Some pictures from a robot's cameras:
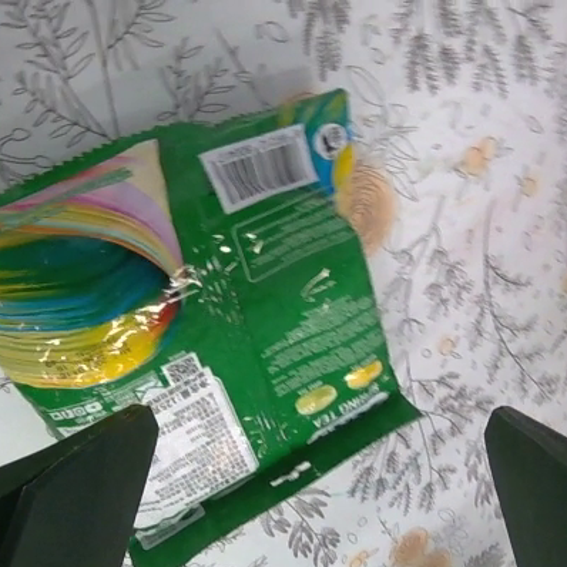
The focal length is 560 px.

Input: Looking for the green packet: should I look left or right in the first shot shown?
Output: left
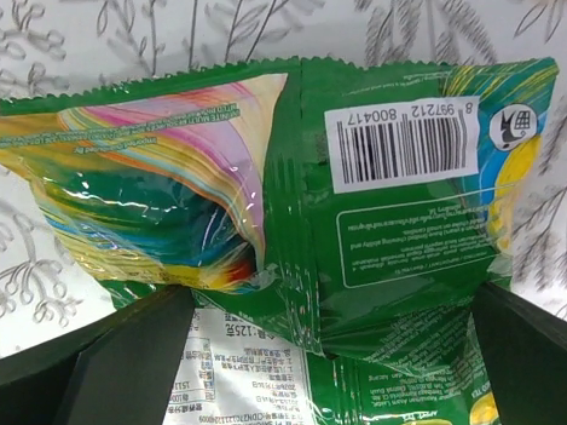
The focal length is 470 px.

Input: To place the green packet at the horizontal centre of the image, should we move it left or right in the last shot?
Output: left
